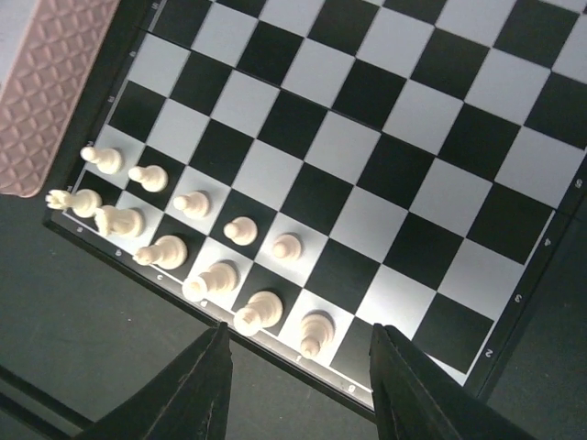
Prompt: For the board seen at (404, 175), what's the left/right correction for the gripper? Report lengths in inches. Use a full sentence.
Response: The TCP must translate sideways to align with the board seen at (404, 175), by 2.2 inches to the right.

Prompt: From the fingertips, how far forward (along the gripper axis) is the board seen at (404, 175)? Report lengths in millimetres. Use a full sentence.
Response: Projected onto the approach axis, the distance from the fingertips to the board seen at (404, 175) comes to 112 millimetres.

